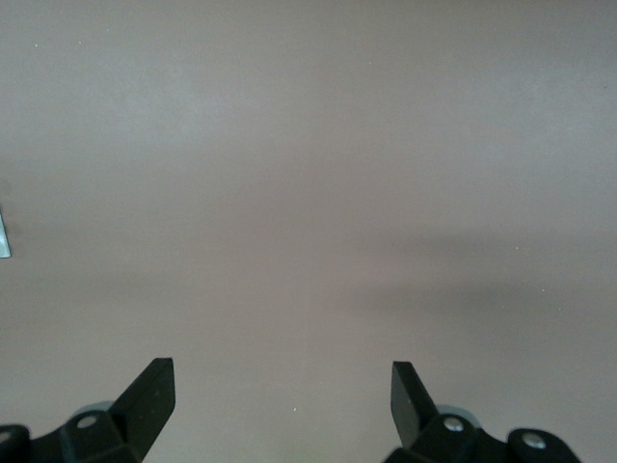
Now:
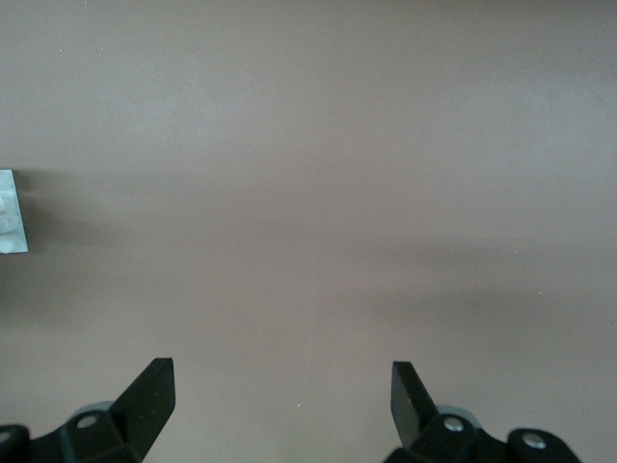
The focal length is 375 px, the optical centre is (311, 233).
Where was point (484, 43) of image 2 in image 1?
[482, 30]
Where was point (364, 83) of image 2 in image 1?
[356, 74]
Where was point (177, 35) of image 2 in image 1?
[158, 26]
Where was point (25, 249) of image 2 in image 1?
[7, 254]
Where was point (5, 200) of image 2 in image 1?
out of view
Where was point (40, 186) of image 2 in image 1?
[20, 189]
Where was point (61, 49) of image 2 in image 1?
[35, 43]
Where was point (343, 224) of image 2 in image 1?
[337, 222]
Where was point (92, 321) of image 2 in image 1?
[79, 327]
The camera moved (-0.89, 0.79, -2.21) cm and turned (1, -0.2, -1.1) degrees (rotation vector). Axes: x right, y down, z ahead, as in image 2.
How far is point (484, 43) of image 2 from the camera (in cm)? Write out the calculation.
In image 1: (482, 30)
Lens distortion: small
Corrected for the turn = (482, 30) rotated by (-1, 0.2, 1.1) degrees = (486, 41)
Shift in x = 486 - 484 = 2 px, too small to triangulate
Depth by eye ≈ 50.7 cm
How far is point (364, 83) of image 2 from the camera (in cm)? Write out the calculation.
In image 1: (356, 74)
Lens distortion: small
Corrected for the turn = (356, 74) rotated by (-1, 0.2, 1.1) degrees = (360, 82)
Shift in x = 360 - 364 = -4 px, too small to triangulate
Depth by eye ≈ 52.2 cm
